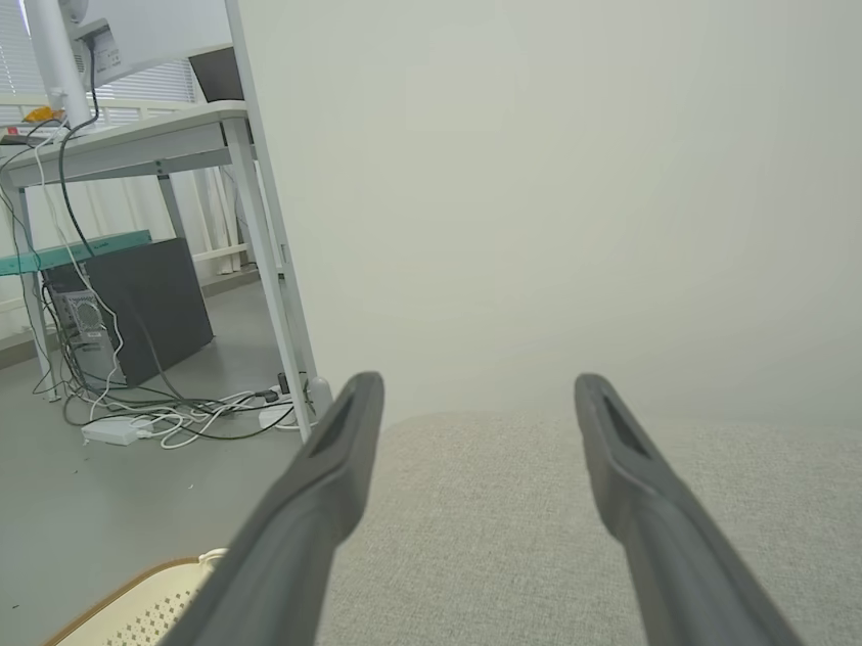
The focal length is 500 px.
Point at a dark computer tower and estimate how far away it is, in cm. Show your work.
Location: (142, 277)
Edges: (113, 251), (149, 377)
Size in the image = √((149 - 113)² + (377 - 251)²) = 131 px
Real size ≈ 45.1 cm
Depth = focal length · real size / size in the image = 500 · 45.1 / 131 = 172.1 cm
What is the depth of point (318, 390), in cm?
102.0
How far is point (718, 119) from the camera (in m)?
0.624
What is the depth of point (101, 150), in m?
1.149
